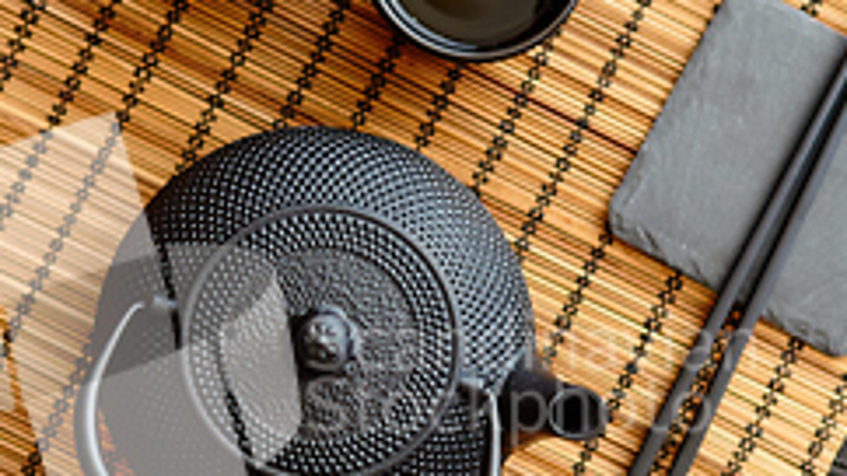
[request] is the teapot lid located at 320,341 over 6 centimetres wide
[reply] yes
[request] How far is the black cast iron teapot located at 316,369 from where the picture was taken? Measure in cm.
[reply] 37.6
